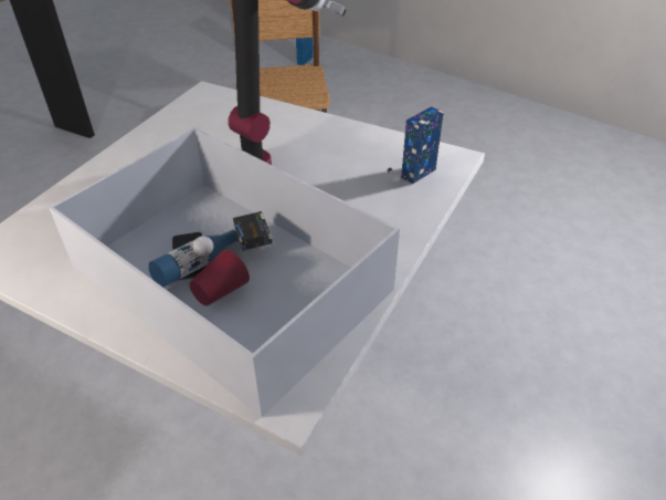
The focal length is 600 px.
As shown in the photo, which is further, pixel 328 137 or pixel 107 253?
pixel 328 137

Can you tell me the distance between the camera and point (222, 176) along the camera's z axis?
1.474m

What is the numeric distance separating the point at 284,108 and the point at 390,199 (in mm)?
540

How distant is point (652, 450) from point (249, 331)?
153.5 cm

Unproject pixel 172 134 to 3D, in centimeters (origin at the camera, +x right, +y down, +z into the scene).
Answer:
(-47.0, -33.9, 174.3)

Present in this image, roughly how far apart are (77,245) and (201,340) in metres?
0.388

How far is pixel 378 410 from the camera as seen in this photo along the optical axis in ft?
6.948

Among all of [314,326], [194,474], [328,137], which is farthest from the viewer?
[194,474]

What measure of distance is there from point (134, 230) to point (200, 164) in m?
0.238

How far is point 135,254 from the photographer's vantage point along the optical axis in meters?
1.359

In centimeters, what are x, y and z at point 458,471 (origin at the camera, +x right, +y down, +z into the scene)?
(40.1, 70.8, 195.7)

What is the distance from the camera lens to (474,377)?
2.222 m

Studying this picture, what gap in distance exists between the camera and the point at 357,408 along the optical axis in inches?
83.60

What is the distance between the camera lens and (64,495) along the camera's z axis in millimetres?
1882

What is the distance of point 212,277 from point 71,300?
327 millimetres

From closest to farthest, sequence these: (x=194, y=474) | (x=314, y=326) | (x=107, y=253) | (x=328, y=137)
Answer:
1. (x=314, y=326)
2. (x=107, y=253)
3. (x=328, y=137)
4. (x=194, y=474)

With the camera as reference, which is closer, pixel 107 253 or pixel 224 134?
pixel 107 253

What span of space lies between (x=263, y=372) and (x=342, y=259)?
16.20 inches

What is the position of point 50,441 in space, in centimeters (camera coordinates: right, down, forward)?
(-96.9, 65.7, 201.7)

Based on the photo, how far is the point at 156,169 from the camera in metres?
1.400

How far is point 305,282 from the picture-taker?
4.246ft

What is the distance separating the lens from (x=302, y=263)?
1337 millimetres
